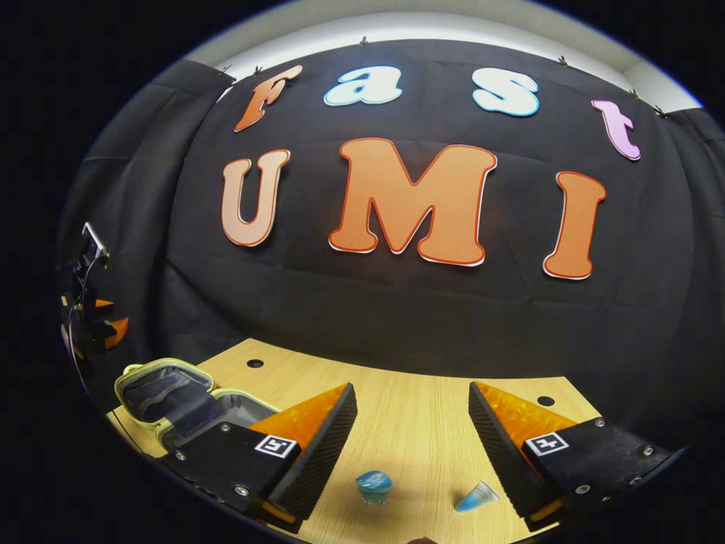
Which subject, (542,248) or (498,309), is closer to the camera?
(542,248)

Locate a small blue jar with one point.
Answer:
(373, 485)

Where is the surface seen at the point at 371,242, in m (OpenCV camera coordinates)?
(0.018, -0.072, 0.525)

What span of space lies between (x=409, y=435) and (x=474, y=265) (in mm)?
427

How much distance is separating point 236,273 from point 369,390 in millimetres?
528

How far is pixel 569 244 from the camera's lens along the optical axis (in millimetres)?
390

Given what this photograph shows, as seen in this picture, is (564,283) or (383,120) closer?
(564,283)

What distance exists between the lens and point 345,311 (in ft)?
1.950

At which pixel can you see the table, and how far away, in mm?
[413, 422], 411 mm

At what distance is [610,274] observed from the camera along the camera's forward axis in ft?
1.184

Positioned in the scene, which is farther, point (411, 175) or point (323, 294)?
point (323, 294)

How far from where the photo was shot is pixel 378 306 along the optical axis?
1.849 ft

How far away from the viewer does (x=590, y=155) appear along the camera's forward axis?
0.315 meters

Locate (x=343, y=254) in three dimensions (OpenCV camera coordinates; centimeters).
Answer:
(-4.5, -4.6, 55.4)

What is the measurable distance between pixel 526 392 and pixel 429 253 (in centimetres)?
49.7

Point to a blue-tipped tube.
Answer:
[476, 496]

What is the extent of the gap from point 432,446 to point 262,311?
592mm

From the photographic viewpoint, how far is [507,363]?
51.0 cm

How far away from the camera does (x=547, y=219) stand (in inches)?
15.68

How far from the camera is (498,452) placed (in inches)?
2.53

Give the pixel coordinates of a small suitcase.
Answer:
(171, 397)
